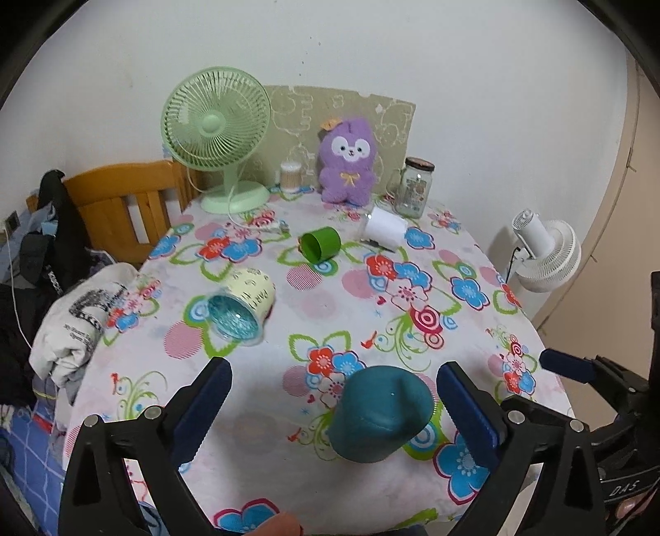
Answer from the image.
Depth of the surface at x=429, y=88 from the viewer (centimeters)?
Answer:
Close to 47.2 cm.
Work out how far the surface at x=525, y=271 is from the camera's viewpoint. Answer in centimeters.
Answer:
It's roughly 66.6 cm from the lens.
Which is at a greater distance from the camera, the surface at x=171, y=306 or the surface at x=350, y=283?
Answer:
That would be the surface at x=350, y=283.
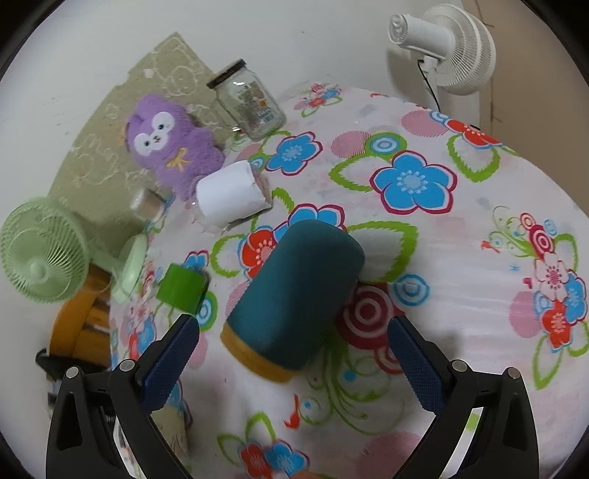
Depth of the surface at x=278, y=355 from the viewer (centimeters)?
Answer:
Close to 12.5 cm.
Work out how far the surface at x=195, y=391 is from the camera's viewpoint. Answer in centimeters.
Answer:
It's roughly 19.7 cm from the lens.
Which is at a greater distance from the camera, the surface at x=342, y=89 or the surface at x=246, y=441?
Answer:
That would be the surface at x=342, y=89.
